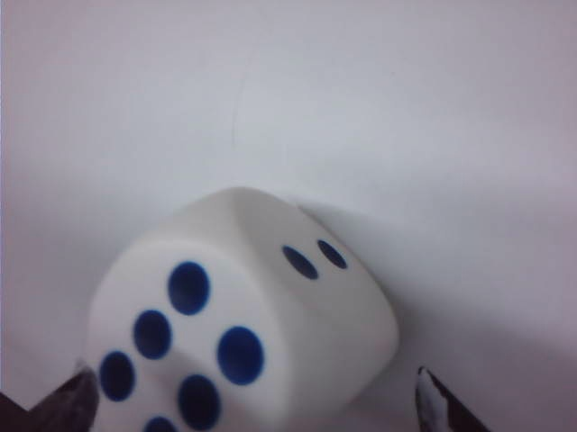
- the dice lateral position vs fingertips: 0.7 cm to the right.
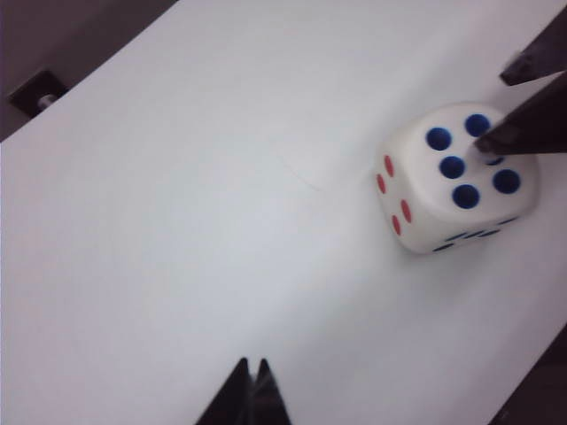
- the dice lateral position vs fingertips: 9.6 cm to the right.
